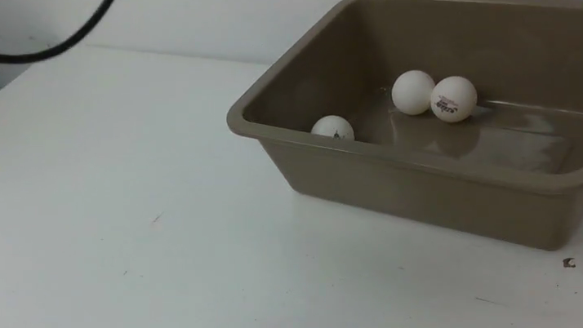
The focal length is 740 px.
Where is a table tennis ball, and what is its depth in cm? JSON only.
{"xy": [453, 98], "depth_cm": 65.8}
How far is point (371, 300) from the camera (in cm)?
55.5
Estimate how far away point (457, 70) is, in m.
0.694
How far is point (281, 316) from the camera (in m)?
0.568
